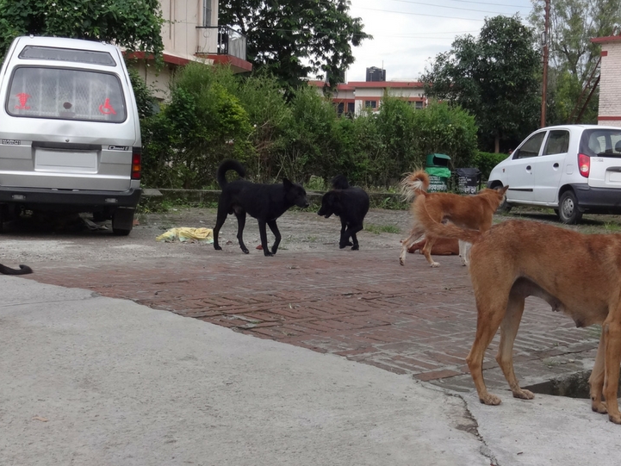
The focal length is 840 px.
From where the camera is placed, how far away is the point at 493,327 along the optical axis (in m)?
4.51

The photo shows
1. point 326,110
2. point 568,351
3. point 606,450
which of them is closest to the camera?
point 606,450

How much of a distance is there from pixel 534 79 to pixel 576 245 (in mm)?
39665

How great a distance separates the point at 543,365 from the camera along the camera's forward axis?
547cm

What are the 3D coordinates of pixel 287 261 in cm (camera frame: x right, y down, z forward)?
(-27, 33, 980)

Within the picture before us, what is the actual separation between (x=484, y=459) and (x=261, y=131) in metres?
15.7

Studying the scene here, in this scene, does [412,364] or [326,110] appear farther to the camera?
[326,110]

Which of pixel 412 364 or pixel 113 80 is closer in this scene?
pixel 412 364

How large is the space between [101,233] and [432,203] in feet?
15.2

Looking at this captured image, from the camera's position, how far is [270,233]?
1299cm

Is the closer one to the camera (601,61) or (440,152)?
(440,152)

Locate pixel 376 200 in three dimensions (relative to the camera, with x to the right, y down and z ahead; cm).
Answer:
(157, -77, 1989)

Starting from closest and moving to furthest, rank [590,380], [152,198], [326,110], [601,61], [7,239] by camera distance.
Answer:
[590,380], [7,239], [152,198], [326,110], [601,61]

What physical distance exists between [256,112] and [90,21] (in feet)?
14.7

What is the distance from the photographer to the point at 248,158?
59.4 feet

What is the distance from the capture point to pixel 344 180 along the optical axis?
12.0 meters

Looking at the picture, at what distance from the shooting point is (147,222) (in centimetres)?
1332

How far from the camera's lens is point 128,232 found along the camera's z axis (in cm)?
1133

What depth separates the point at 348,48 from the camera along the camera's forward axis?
3589 centimetres

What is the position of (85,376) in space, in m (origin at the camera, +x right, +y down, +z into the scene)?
(-1.20, 0.77, 4.53)

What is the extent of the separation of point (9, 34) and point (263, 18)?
22.0m

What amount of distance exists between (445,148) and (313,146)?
14.6 feet

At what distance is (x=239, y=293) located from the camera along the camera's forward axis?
7263mm
